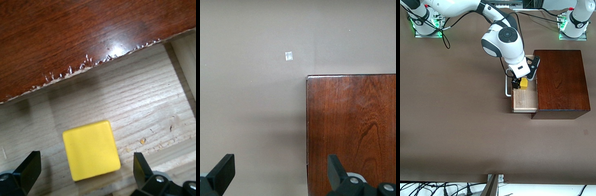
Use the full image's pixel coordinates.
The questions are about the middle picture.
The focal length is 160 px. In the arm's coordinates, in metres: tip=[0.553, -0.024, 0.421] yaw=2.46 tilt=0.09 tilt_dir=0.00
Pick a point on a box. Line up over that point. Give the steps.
Box: at (363, 130)
Spot straight below the gripper: (296, 99)
Offset right in the picture: about 0.166 m
Offset up in the picture: about -0.046 m
Picture right, in the arm's axes = (cos(yaw), sin(yaw)) = (cos(2.46), sin(2.46)) = (-0.777, 0.630)
Picture up, in the arm's axes = (-sin(yaw), cos(yaw)) = (-0.630, -0.777)
Move = offset right * picture right + offset up * picture up = 0.166 * (-0.777, 0.630) + (-0.046) * (-0.630, -0.777) = (-0.100, 0.140) m
New position = tip + move = (0.553, -0.024) + (-0.100, 0.140) = (0.453, 0.116) m
Distance to move = sqrt((-0.100)^2 + 0.140^2) = 0.172 m
Lined up to begin with (within 0.02 m)? 0.172 >= 0.02, so no
